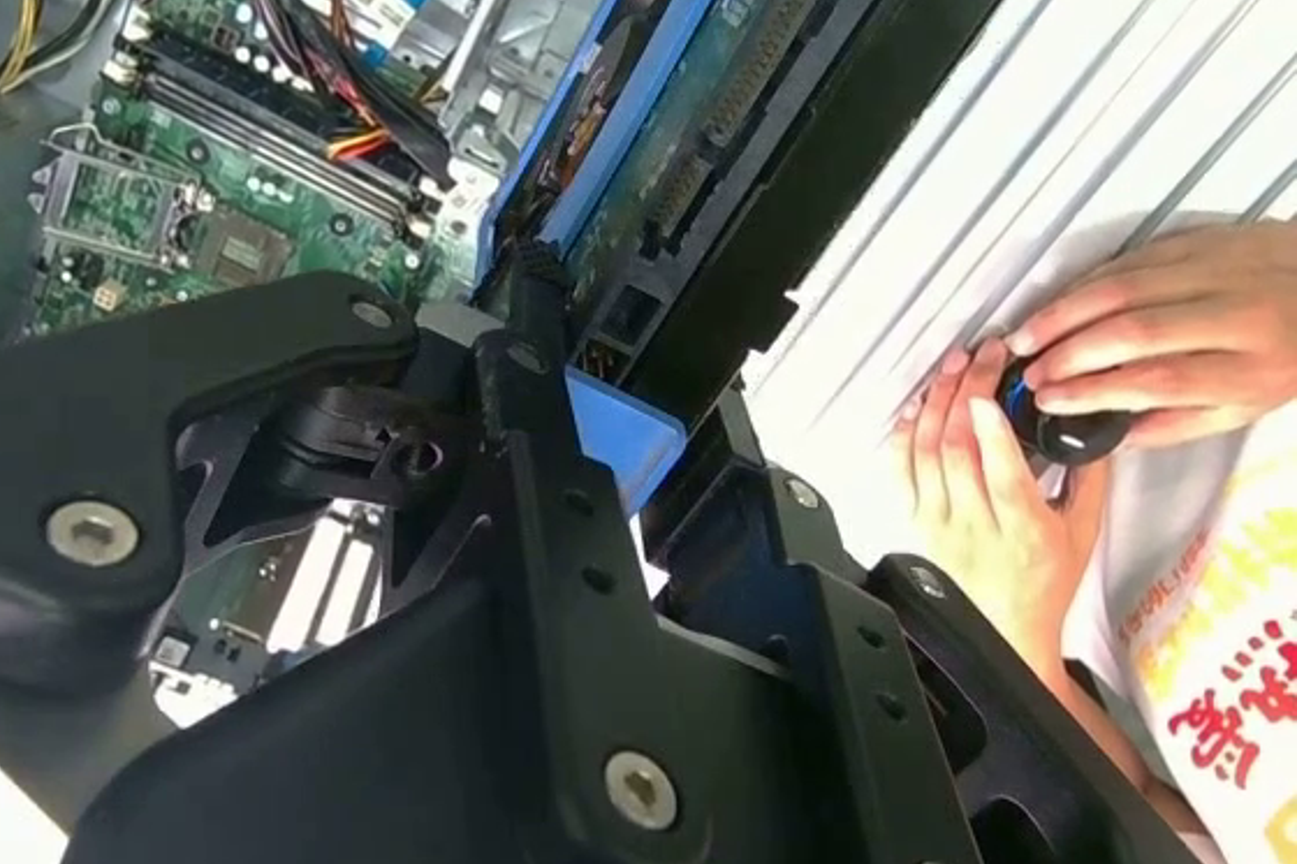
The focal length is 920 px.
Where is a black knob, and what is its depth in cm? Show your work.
Position in the image: (1068, 441)
Opposite edges: (998, 390), (1111, 450)
Size in pixels = sqrt((1111 - 998)^2 + (450 - 390)^2) = 128 px
Real size ≈ 6.0 cm
Distance = focal length * real size / size in pixels = 920 * 6.0 / 128 = 43.1 cm
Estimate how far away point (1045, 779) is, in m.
0.09
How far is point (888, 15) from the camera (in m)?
0.10
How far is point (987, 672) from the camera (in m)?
0.10
